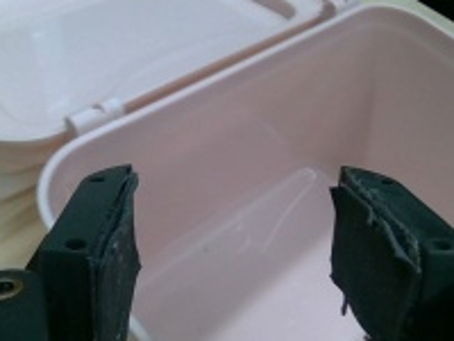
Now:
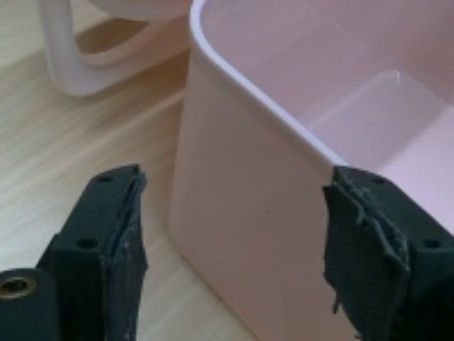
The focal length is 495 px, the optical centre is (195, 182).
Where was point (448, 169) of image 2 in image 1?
hidden
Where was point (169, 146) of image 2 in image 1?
hidden
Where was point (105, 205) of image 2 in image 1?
on the gripper
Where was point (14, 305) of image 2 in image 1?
on the gripper
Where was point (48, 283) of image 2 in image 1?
on the gripper
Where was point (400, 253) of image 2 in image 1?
on the gripper
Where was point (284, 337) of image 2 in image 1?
out of view
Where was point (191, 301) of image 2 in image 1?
out of view
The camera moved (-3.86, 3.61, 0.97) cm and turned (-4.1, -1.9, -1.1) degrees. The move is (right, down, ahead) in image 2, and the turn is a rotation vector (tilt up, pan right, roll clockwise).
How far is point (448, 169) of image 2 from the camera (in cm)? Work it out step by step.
Same point in image 1: hidden, so can't triangulate
Estimated depth ≈ 28.6 cm
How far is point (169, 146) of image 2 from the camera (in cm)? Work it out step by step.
Same point in image 1: hidden, so can't triangulate
Estimated depth ≈ 27.3 cm
